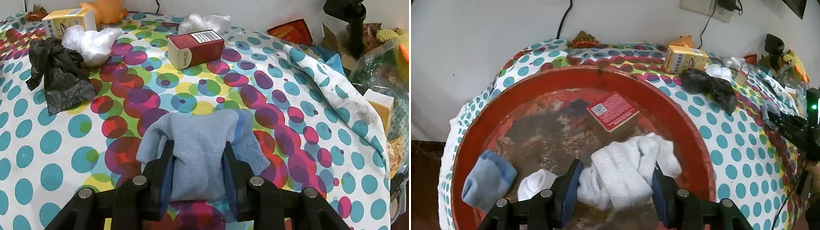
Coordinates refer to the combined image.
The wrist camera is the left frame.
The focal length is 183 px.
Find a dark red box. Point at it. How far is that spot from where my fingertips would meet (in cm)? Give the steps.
Where the fingertips would meet: at (197, 147), depth ≈ 12.9 cm
Dark red box: at (196, 50), depth ≈ 19.7 cm
Ahead = object depth - fingertip depth = 19.7 - 12.9 = 6.8 cm
Right of the fingertips ≈ -0.1 cm
Down from the fingertips ≈ -8.8 cm
Distance = sqrt(ahead^2 + right^2 + down^2) = sqrt(6.8^2 + (-0.1)^2 + (-8.8)^2) = 11.1 cm
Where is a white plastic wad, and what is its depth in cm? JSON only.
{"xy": [93, 43], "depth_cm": 16.9}
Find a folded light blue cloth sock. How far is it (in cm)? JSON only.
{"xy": [200, 147], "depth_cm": 10.4}
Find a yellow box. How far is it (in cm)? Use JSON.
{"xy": [66, 21], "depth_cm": 18.4}
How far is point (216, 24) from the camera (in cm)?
23.3
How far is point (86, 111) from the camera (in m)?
0.150
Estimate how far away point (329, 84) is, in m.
0.186
